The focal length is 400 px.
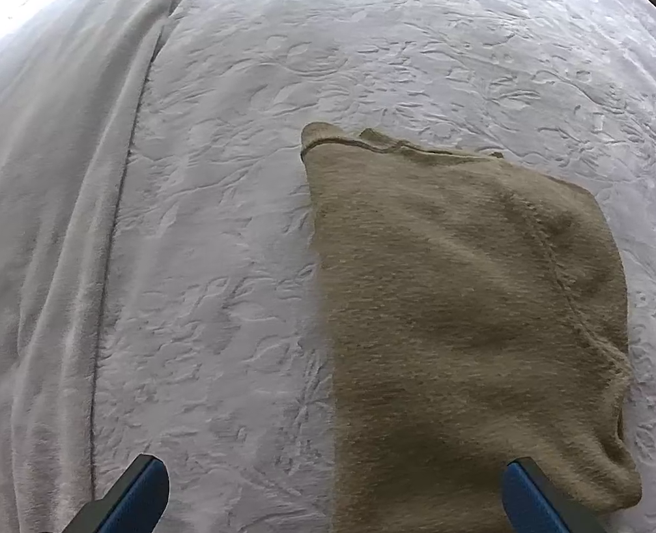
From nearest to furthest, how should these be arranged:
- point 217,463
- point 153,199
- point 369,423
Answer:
point 369,423
point 217,463
point 153,199

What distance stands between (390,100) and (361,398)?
10.83 inches

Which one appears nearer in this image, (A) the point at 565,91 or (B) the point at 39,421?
(B) the point at 39,421

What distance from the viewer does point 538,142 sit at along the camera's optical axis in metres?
0.327

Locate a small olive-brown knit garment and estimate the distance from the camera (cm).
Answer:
(467, 327), 20.8 cm

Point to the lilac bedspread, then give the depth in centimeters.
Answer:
(232,191), 31.6 centimeters

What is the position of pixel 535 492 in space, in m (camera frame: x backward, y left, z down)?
(-0.081, -0.054, 0.055)

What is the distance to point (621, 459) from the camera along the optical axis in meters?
0.173

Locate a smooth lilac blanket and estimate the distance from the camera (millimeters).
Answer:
(24,223), 305 millimeters

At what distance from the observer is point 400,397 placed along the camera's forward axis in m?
0.186

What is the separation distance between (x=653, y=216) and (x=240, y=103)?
40.7cm

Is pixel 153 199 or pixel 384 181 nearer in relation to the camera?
pixel 384 181

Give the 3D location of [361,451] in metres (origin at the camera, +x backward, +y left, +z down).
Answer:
(-0.180, -0.017, 0.088)

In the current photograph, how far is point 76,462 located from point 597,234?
0.392 metres

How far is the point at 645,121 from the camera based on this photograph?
0.341 metres

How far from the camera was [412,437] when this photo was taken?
0.589 feet

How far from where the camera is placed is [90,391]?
244 millimetres

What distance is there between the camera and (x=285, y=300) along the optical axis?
26.7 cm

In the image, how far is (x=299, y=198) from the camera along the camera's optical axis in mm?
304
